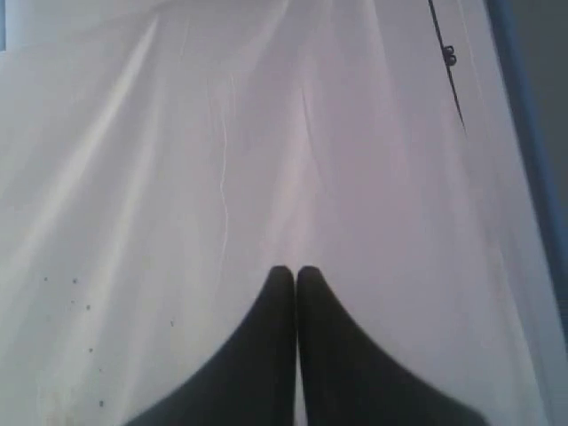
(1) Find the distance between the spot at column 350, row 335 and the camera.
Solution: ~8.4cm.
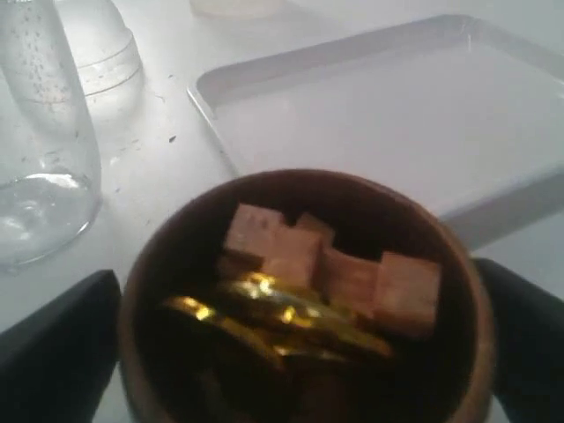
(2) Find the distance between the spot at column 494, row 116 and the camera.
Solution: ~27.3cm.
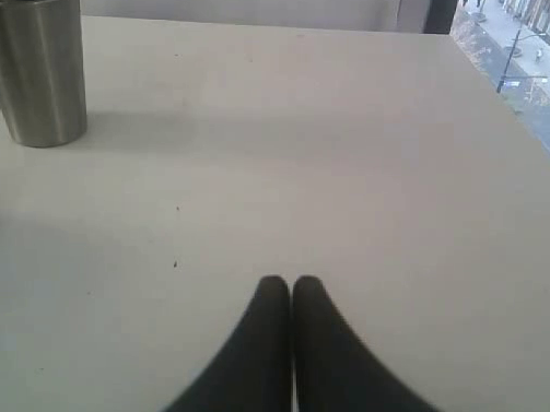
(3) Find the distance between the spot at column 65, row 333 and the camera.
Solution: ~29.0cm.
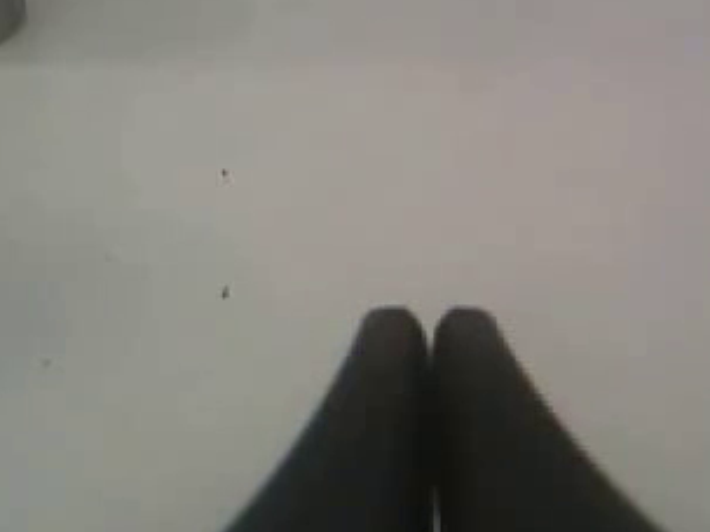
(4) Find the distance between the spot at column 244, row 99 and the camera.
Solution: ~41.8cm.
